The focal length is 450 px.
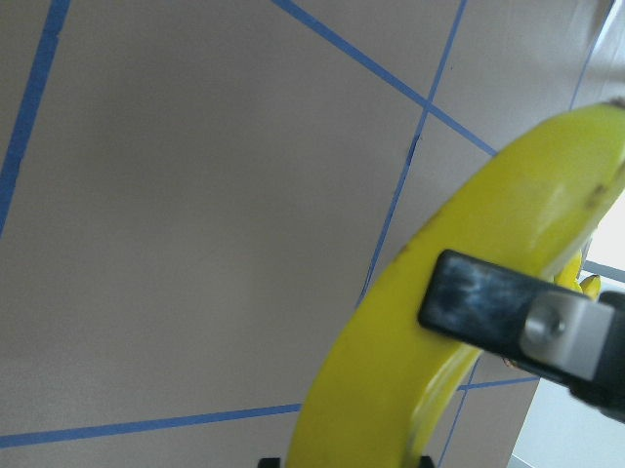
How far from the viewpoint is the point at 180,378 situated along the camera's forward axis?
42.6cm

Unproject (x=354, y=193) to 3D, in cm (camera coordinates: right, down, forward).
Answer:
(4.7, -4.8, 51.2)

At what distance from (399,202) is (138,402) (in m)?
0.37

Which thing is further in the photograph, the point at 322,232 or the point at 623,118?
the point at 322,232

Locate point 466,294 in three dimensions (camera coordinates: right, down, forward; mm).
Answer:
(39, 15, 115)

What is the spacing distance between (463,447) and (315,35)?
86.1cm

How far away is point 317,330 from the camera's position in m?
0.54

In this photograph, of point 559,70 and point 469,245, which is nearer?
point 469,245

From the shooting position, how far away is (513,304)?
0.362 feet

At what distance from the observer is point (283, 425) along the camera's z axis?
543mm

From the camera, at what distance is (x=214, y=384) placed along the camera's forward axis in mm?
456

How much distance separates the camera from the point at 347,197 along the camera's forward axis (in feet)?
1.66

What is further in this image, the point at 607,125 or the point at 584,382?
the point at 607,125

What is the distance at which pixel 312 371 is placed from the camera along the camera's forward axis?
0.55 m

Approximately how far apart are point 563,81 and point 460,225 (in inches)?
31.41

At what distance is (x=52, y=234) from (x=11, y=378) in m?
0.11

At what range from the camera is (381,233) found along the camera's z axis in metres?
0.56

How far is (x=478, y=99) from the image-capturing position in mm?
620

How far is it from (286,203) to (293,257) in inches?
2.44

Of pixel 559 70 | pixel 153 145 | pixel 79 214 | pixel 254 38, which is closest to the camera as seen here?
pixel 79 214

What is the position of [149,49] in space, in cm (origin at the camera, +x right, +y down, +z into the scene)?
(-11.8, -13.6, 33.0)

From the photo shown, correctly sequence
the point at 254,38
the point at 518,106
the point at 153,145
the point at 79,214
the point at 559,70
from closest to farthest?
the point at 79,214, the point at 153,145, the point at 254,38, the point at 518,106, the point at 559,70

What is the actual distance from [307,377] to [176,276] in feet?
0.77
